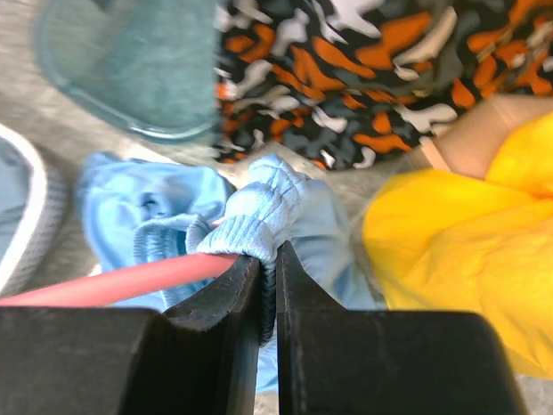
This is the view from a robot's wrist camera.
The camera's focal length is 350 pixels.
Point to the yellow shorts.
(472, 259)

